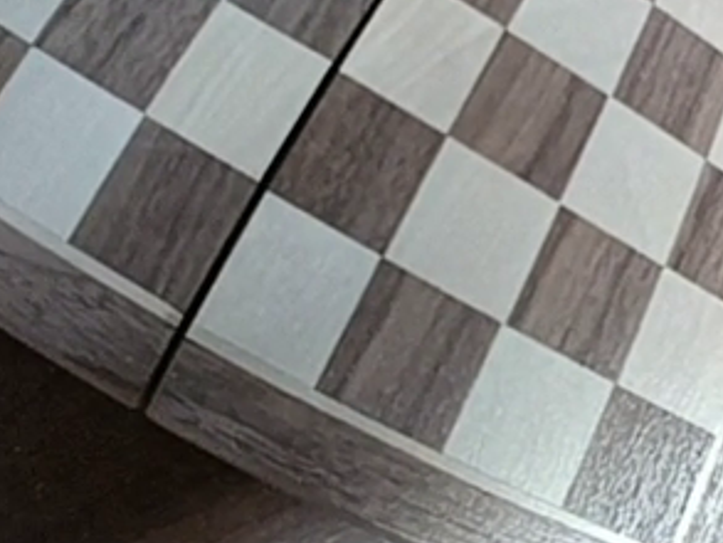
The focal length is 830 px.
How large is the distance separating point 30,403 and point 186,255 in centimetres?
5.5

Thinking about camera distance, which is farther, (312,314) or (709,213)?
(709,213)

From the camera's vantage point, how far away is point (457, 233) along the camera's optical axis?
176 mm

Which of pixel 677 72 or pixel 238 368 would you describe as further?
pixel 677 72

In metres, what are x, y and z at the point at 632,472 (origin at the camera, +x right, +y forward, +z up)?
(0.060, 0.177, -0.046)

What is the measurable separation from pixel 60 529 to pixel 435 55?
0.137m

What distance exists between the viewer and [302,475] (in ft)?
0.538

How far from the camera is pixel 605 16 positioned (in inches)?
7.49

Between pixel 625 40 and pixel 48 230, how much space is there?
14.0 cm

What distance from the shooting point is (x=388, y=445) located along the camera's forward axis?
0.551 ft

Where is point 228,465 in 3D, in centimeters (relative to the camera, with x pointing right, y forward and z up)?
(-3.1, 18.7, -4.4)

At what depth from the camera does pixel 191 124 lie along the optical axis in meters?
0.169

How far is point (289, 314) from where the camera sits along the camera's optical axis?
16.8cm

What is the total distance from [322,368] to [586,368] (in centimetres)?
5.8

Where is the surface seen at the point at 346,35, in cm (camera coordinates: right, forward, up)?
(-0.4, 17.7, 5.1)

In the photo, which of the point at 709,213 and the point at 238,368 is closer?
the point at 238,368

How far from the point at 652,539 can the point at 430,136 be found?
10.4cm

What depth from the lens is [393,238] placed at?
6.83 inches

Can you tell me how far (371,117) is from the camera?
6.92 inches

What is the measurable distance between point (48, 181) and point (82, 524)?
77 millimetres

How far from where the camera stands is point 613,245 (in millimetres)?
183
